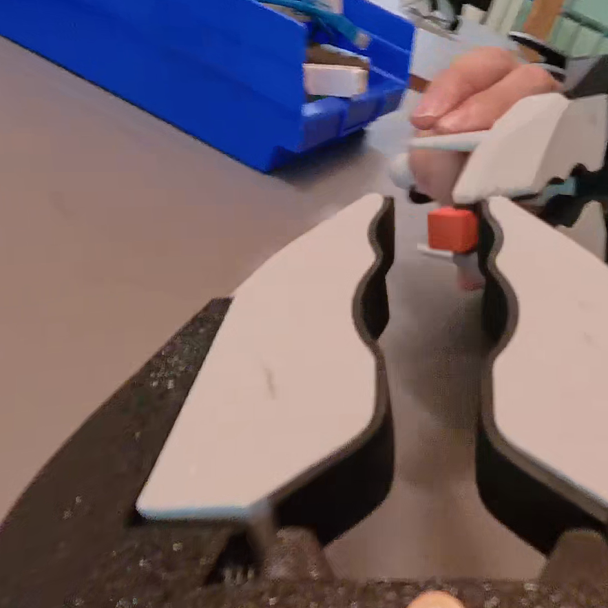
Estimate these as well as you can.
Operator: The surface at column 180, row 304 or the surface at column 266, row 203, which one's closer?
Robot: the surface at column 180, row 304
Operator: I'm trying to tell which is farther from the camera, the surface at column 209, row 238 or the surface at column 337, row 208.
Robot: the surface at column 337, row 208
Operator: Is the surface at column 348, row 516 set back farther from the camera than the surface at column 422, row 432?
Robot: no
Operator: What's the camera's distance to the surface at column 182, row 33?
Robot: 350 mm
